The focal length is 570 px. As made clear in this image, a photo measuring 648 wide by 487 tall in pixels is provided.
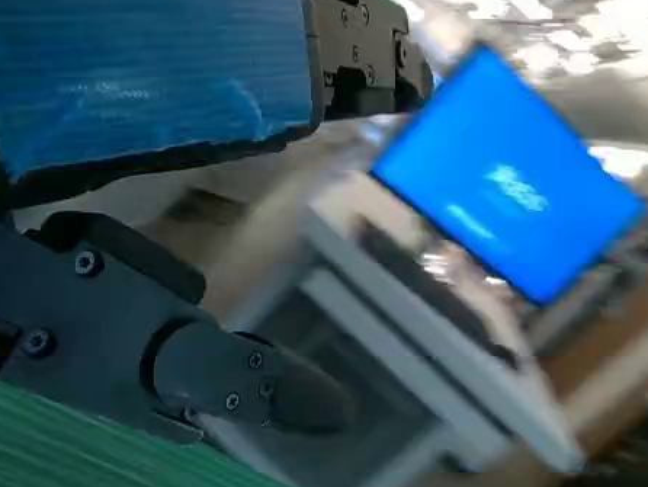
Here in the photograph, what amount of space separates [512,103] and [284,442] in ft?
3.318

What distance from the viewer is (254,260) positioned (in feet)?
8.042

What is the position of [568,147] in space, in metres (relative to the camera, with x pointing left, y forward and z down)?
(-0.537, 1.245, -0.211)

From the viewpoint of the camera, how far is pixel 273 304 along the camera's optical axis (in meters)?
1.421

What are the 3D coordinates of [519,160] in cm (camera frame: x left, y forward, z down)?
(-42.6, 124.0, -18.1)

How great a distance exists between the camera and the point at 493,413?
1.175 meters

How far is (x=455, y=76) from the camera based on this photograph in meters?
1.171

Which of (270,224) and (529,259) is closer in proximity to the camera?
(529,259)

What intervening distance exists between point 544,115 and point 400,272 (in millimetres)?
457

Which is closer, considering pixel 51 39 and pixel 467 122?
pixel 51 39

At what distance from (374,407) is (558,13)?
11.764 feet

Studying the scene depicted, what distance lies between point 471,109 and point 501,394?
1.921ft

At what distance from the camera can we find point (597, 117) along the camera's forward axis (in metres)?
4.121

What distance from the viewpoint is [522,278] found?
134.3 cm

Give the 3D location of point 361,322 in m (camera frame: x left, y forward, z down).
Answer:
(-0.076, 1.181, 0.160)

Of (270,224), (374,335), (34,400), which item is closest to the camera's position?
(34,400)

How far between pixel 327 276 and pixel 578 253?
0.616m

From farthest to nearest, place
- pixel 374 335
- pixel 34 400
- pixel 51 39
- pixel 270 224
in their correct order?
1. pixel 270 224
2. pixel 374 335
3. pixel 34 400
4. pixel 51 39

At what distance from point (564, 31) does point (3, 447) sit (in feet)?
14.573

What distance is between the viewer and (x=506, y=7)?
13.103 feet

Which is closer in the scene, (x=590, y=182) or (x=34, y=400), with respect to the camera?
(x=34, y=400)

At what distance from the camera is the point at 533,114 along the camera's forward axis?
1.209 metres

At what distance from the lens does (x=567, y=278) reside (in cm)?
136.0
